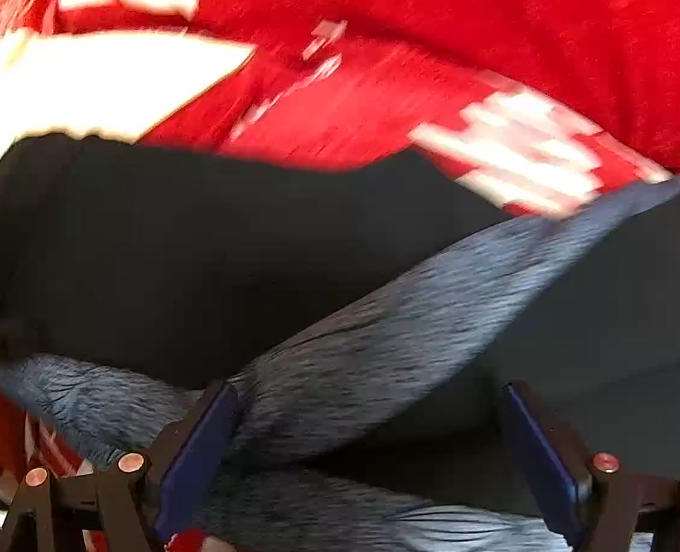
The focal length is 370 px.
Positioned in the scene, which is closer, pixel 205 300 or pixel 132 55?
pixel 205 300

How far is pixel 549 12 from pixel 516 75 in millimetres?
94

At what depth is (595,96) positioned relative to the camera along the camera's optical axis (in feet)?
1.08

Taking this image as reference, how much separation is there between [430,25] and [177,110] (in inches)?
11.49

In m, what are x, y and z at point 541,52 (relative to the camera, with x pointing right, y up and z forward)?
(0.223, 0.258, 0.324)

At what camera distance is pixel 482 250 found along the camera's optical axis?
0.17m

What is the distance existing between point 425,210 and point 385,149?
10.6 centimetres

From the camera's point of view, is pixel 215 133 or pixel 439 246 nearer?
pixel 439 246

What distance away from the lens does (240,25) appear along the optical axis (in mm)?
412

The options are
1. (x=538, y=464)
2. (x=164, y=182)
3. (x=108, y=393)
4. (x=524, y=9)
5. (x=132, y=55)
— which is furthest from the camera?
(x=132, y=55)

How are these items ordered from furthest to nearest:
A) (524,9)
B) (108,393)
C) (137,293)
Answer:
(524,9), (137,293), (108,393)

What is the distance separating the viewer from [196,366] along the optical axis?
6.08 inches

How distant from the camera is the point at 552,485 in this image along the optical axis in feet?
0.23

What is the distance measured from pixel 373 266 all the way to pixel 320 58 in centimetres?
34.5

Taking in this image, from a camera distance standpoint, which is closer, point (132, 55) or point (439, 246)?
point (439, 246)

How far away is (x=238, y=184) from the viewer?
0.671 feet

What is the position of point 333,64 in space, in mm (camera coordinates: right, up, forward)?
(-12, 246, 386)

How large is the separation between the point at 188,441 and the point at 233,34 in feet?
1.69

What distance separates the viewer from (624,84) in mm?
298

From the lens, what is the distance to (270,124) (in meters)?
0.31

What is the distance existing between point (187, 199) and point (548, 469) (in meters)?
0.21

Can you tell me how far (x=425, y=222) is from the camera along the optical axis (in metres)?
0.19

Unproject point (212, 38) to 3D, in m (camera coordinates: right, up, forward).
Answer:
(-0.175, 0.313, 0.403)
